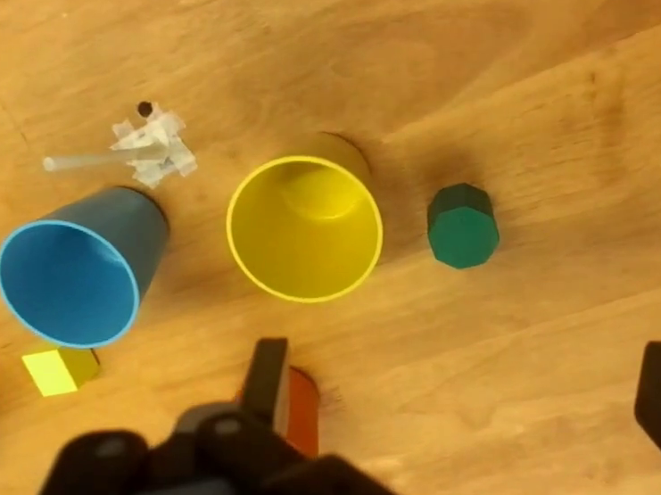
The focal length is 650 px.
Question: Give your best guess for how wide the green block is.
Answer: Width-wise, the green block comes in at 3.7 cm.

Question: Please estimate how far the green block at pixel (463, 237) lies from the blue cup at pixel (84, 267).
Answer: As the crow flies, the green block to the blue cup at pixel (84, 267) is 23.7 cm.

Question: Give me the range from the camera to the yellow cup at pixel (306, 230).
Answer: From where the picture was taken, the yellow cup at pixel (306, 230) is about 39.0 cm away.

